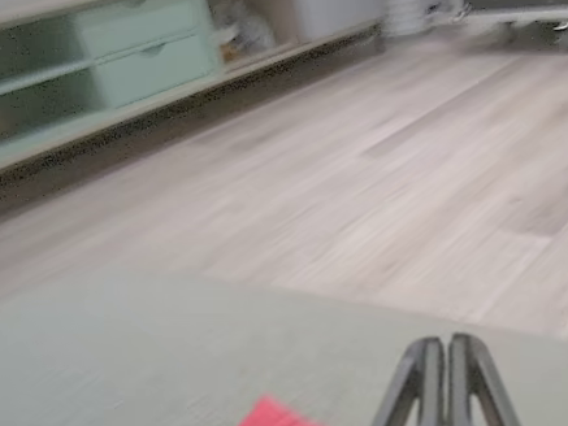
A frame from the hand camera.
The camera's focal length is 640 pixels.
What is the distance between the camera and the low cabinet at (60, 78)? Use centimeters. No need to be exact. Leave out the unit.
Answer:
227
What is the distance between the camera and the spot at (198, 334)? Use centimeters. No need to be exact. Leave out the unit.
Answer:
43
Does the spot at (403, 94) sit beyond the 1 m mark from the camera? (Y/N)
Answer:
Y
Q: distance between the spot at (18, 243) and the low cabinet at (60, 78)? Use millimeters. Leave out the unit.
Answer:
665
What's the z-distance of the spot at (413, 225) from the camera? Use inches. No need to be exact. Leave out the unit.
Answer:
53
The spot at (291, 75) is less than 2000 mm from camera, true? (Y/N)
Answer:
N
